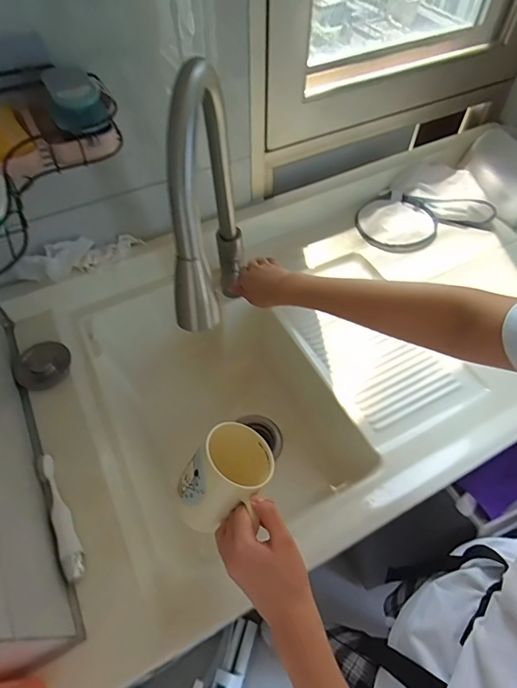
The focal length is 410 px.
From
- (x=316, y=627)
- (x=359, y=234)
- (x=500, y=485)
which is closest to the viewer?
(x=316, y=627)

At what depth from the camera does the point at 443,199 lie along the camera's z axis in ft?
2.84

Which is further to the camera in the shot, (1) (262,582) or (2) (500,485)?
(2) (500,485)

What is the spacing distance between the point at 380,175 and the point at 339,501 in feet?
2.27

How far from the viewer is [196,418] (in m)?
0.84

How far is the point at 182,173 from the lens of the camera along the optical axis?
1.264 feet

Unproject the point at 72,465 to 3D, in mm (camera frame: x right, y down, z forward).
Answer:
(-254, 167, 564)

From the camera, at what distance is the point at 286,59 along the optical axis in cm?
63.4

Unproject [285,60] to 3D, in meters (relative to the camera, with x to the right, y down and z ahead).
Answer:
(0.042, -0.438, 0.635)

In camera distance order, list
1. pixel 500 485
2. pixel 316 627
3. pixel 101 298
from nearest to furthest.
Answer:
pixel 316 627
pixel 500 485
pixel 101 298

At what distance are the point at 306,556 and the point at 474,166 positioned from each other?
0.87m

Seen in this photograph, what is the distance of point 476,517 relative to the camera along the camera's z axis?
0.60 metres

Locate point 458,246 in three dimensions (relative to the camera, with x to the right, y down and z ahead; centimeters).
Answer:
(39.5, -19.2, 81.1)

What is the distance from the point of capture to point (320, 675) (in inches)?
13.39

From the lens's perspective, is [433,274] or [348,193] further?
[348,193]

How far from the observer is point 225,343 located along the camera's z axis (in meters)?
0.88

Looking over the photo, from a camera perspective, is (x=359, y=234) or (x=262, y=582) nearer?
(x=262, y=582)

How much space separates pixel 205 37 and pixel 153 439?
66.6 cm

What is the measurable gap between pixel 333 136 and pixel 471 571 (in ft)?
2.49

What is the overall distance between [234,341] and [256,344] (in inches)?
1.89

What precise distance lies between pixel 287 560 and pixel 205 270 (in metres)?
0.30

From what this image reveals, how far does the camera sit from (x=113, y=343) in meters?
0.78

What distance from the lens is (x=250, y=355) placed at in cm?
87.7
